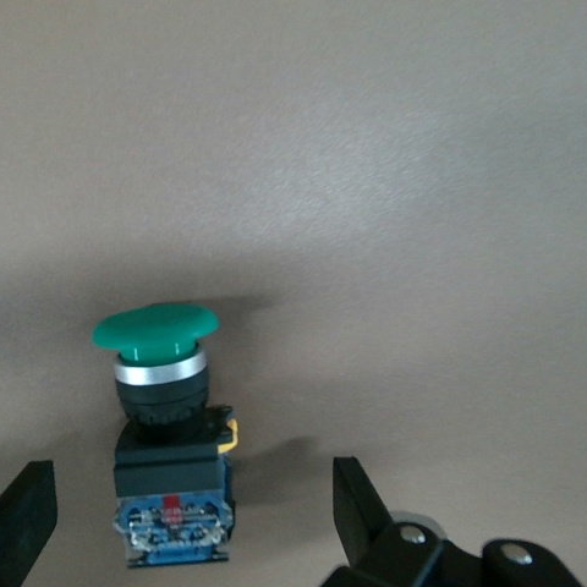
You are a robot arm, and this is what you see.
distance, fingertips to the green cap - 5.1 centimeters.
